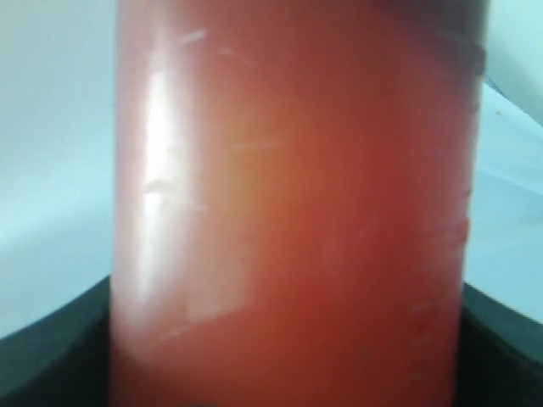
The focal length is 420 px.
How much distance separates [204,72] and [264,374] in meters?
0.052

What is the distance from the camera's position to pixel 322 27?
68mm

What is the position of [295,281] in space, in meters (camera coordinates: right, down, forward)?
(0.004, 0.016, 0.070)

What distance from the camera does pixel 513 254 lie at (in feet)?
1.613

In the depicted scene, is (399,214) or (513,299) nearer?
(399,214)

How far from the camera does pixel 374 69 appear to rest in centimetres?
7.0

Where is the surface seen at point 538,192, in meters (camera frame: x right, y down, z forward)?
(0.310, 0.010, 0.488)

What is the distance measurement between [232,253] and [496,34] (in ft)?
1.567

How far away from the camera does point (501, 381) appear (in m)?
0.077

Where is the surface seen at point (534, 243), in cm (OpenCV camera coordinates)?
(31.2, 7.0, 49.9)

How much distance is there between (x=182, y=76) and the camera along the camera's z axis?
0.071m

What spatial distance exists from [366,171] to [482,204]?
460 mm

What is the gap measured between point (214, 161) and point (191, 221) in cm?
1.1

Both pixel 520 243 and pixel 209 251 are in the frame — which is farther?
pixel 520 243

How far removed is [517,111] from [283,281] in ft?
1.604

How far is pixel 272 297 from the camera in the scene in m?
0.070

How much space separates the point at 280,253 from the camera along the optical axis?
6.9 centimetres

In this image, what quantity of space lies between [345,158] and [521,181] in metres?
0.492

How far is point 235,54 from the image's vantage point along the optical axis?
68 mm

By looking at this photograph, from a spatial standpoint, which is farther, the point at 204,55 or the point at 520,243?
the point at 520,243

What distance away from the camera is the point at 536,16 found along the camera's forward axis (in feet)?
1.263
